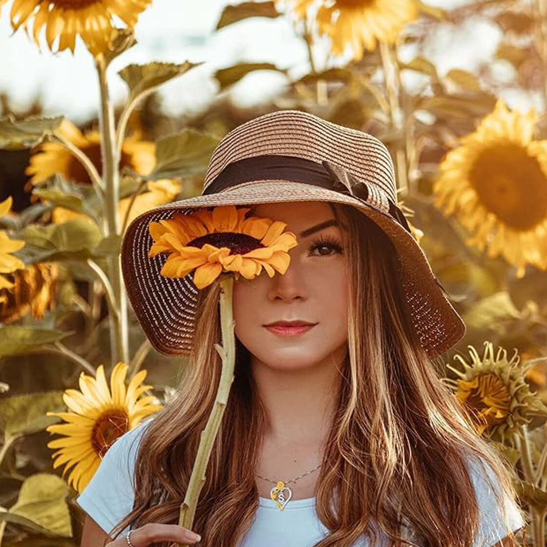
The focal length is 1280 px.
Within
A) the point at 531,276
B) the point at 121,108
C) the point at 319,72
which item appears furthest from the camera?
the point at 121,108

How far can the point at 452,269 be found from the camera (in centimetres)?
344

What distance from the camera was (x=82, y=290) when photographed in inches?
199

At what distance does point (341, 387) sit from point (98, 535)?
0.47 m

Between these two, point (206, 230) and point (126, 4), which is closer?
point (206, 230)

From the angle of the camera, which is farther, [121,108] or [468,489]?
[121,108]

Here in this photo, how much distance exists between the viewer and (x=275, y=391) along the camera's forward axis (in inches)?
80.0

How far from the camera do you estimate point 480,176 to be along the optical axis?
3221mm

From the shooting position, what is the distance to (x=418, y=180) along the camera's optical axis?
11.8 feet

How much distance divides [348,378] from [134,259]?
1.35 feet

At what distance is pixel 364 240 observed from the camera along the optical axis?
201 centimetres

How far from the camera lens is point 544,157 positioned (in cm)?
320

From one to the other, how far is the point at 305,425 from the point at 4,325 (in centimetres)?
90

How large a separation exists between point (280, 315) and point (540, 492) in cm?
58

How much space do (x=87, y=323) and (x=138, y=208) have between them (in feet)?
2.03

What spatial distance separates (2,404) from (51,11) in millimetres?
809

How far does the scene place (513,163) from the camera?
10.5 feet

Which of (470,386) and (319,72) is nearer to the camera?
(470,386)

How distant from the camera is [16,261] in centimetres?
236

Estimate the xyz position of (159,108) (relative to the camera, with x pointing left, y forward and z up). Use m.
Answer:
(0.57, 6.38, 0.82)

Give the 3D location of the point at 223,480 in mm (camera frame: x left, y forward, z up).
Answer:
(79, 2017, -326)

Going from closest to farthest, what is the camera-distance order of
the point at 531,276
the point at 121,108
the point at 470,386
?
the point at 470,386, the point at 531,276, the point at 121,108

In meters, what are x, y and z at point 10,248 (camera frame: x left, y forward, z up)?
(0.48, 2.36, 0.05)
